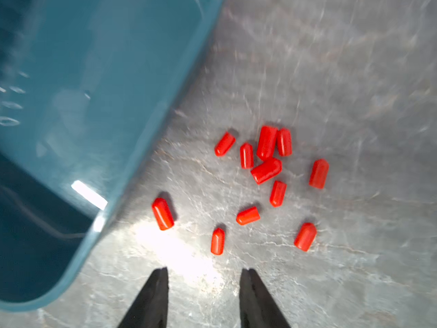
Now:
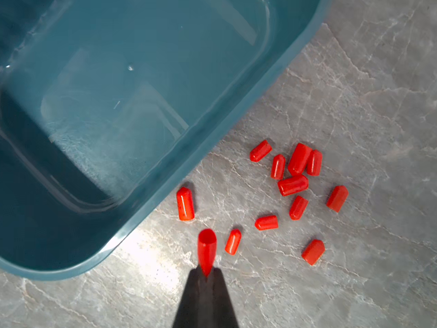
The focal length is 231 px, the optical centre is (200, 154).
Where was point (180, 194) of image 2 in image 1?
[154, 205]
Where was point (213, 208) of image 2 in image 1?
[192, 211]
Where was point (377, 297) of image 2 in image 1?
[395, 273]
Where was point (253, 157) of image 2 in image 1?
[218, 152]
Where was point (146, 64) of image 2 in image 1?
[100, 89]
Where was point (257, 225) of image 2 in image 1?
[238, 221]
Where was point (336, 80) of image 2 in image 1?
[290, 48]
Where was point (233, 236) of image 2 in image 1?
[216, 236]
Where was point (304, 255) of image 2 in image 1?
[296, 242]
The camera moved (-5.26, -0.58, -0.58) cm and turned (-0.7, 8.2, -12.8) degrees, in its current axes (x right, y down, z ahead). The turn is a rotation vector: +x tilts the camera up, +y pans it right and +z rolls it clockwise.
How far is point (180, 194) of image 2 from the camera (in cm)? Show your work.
In image 1: (154, 205)
Lens distortion: small
Without the rotation = (154, 205) rotated by (0.7, -8.2, 12.8) degrees = (108, 189)
Parallax in x = 108 - 180 = -72 px
Pixels from centre = 108 - 200 = -92 px
Depth = (focal length * move right - pixels from centre * move ahead) / parallax = (231 * (-5.26) - (-92) * (-0.58)) / (-72) = (-1215.06 - 53.36) / (-72) = -1268.42 / (-72) = 17.6 cm
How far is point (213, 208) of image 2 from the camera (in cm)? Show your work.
In image 1: (192, 211)
Lens distortion: small
Without the rotation = (192, 211) rotated by (0.7, -8.2, 12.8) degrees = (146, 202)
Parallax in x = 146 - 213 = -67 px
Pixels from centre = 146 - 200 = -54 px
Depth = (focal length * move right - pixels from centre * move ahead) / parallax = (231 * (-5.26) - (-54) * (-0.58)) / (-67) = (-1215.06 - 31.32) / (-67) = -1246.38 / (-67) = 18.6 cm
